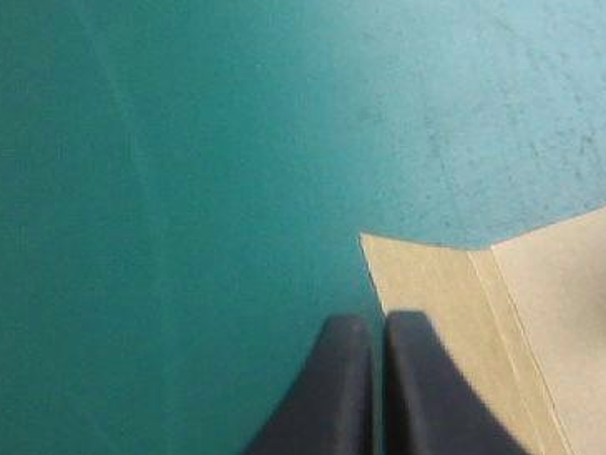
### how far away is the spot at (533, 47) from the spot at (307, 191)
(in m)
0.143 m

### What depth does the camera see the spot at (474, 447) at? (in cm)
8.2 cm

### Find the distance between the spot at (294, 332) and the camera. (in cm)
40.4 cm

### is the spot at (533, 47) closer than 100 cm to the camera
Yes

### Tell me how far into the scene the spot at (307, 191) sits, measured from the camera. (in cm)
42.4 cm

